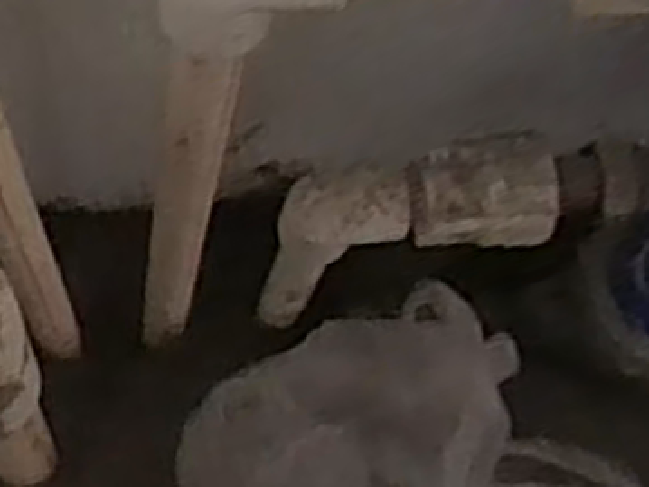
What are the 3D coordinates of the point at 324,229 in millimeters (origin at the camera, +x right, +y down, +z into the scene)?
(-1, -5, 466)

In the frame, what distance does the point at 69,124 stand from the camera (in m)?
0.525

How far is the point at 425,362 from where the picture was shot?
563 millimetres

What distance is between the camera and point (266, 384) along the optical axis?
56.8 cm

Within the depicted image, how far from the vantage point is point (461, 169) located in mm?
468

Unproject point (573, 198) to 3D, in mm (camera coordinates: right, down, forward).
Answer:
(91, -17, 498)

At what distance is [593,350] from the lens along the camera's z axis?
64.7 cm

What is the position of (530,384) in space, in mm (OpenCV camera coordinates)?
(106, 75, 701)

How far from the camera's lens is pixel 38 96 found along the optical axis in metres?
0.507

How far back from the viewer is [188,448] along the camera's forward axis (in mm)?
589

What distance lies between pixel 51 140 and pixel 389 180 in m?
0.156

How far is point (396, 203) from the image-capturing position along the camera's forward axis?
468mm

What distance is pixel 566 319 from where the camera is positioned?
662 mm
